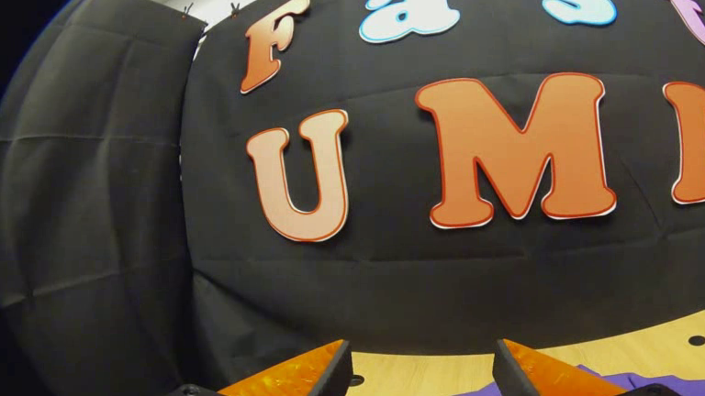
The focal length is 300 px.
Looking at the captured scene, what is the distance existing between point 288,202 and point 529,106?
0.637 m

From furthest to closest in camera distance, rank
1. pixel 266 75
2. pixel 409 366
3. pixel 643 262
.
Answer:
pixel 266 75 > pixel 409 366 > pixel 643 262

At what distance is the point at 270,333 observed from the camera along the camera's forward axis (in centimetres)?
90.9

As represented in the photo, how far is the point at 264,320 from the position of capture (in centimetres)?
91.0

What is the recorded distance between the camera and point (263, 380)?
0.324 feet

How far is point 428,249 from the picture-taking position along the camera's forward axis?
619 millimetres

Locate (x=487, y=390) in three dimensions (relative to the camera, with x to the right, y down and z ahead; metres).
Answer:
(0.255, 0.458, 0.438)

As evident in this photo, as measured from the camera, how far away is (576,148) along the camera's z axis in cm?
44.1

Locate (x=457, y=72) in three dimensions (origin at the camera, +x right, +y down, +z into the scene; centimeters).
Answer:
(20.9, -31.1, 55.0)

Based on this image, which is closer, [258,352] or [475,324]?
[475,324]

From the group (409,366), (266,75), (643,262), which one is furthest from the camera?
(266,75)

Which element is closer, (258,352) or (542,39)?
(542,39)

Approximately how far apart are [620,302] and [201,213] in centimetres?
128.8

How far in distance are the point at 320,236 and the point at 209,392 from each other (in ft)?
2.197

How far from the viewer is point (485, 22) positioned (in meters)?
0.514

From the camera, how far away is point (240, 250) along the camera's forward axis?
2.975ft

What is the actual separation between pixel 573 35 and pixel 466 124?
1.198 feet

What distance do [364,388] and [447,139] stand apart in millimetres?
669

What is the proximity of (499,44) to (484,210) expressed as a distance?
423 mm

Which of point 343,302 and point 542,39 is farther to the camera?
point 343,302

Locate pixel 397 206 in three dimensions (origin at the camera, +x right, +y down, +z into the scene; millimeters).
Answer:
(97, 22, 637)

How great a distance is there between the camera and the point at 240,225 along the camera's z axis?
898mm

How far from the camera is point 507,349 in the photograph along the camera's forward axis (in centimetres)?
11.2
